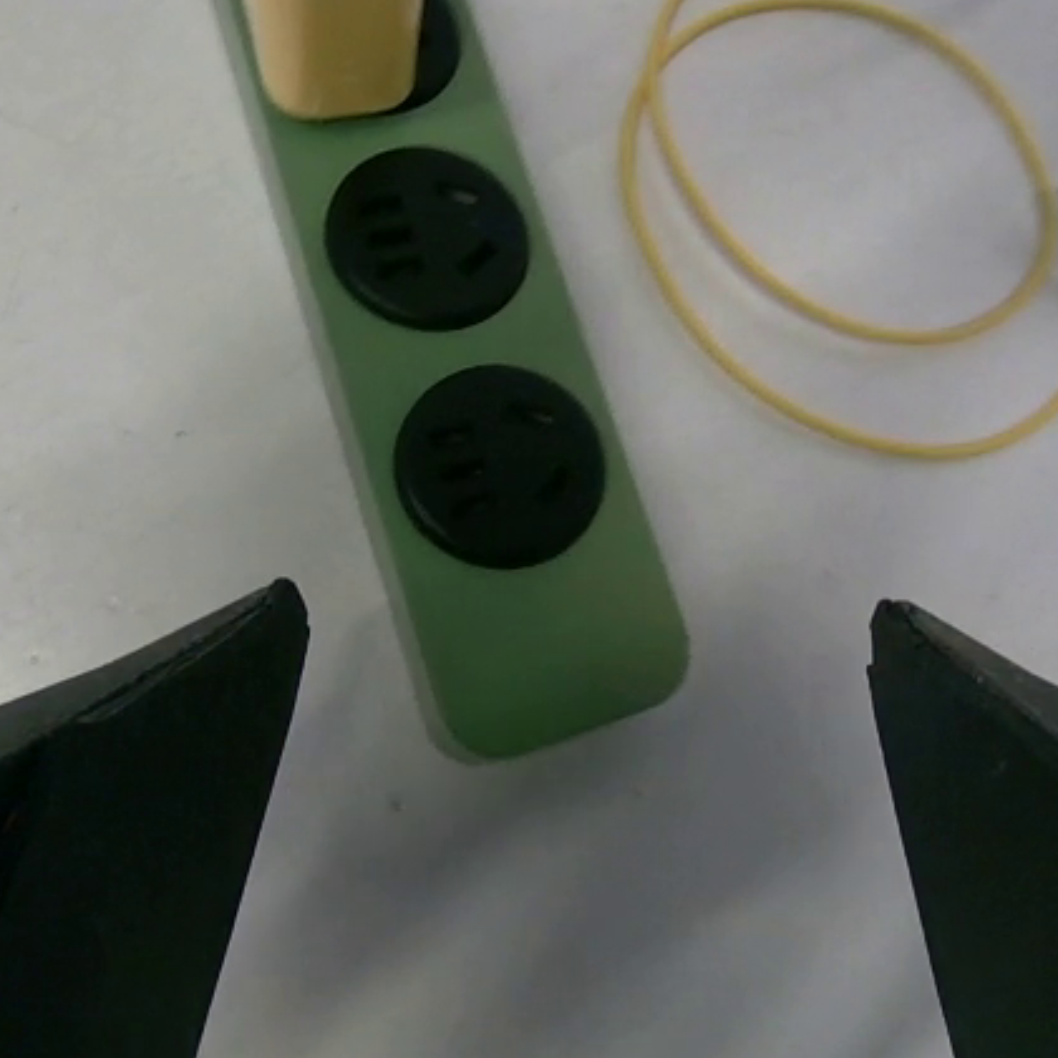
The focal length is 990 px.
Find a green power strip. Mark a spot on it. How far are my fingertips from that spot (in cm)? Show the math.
Where the fingertips would meet: pixel (584, 617), depth ≈ 14.9 cm
Green power strip: pixel (540, 651), depth ≈ 16.6 cm
Forward = object depth − fingertip depth = 16.6 − 14.9 = 1.7 cm
Right of the fingertips ≈ -0.8 cm
Down from the fingertips ≈ 0.8 cm
Straight-line distance = √(forward² + right² + down²) = √(1.7² + (-0.8)² + 0.8²) = 2.0 cm
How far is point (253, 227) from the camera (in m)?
0.20
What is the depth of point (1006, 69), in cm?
27.5
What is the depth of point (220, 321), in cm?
19.5
